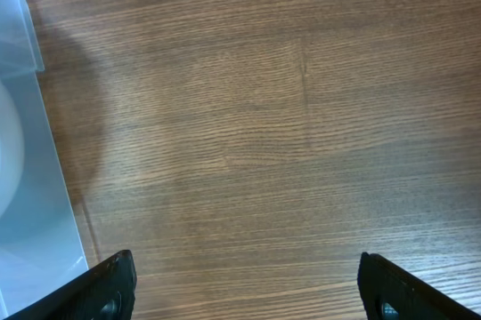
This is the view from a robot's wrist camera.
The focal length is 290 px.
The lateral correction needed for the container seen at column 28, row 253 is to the left.
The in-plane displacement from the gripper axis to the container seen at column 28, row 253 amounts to 21.1cm left and 11.9cm down.
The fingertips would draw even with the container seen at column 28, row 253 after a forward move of 13.2cm.
